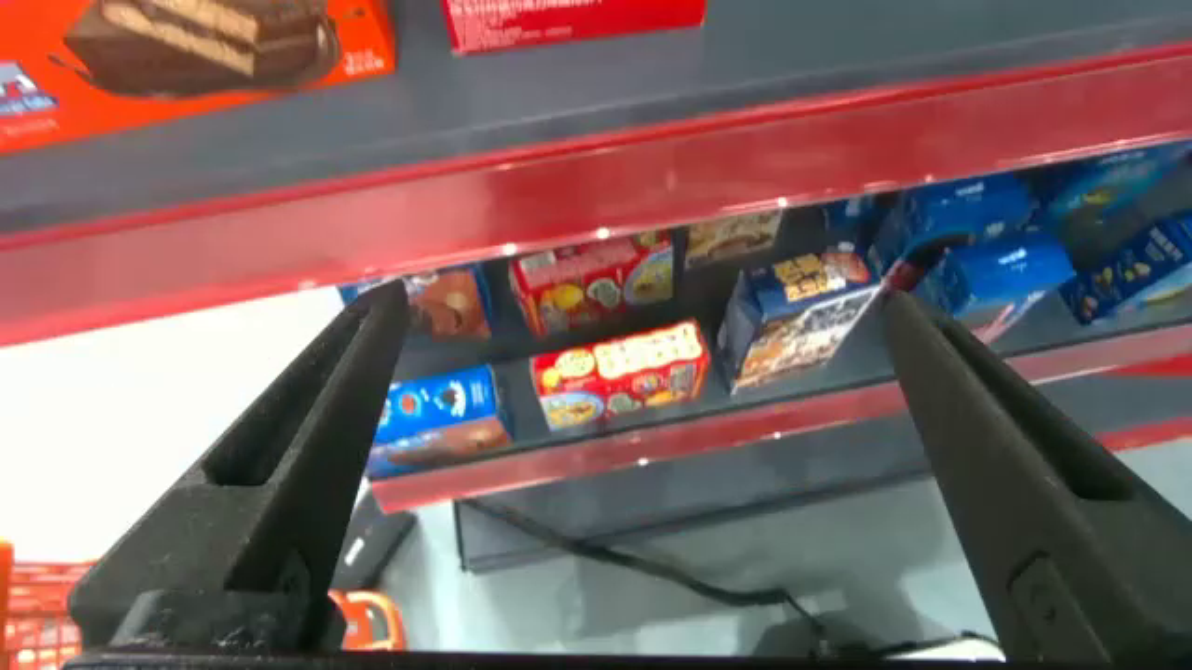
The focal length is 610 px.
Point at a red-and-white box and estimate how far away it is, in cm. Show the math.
Location: (555, 26)
Edges: (449, 26), (695, 26)
Apparent span = 695 - 449 = 246 px
Actual span ≈ 9.1 cm
Distance from the camera = focal length × actual span / apparent span = 610 × 9.1 / 246 = 22.6 cm
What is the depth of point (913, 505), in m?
1.045
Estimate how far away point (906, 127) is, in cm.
22.9
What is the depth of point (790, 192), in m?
0.237
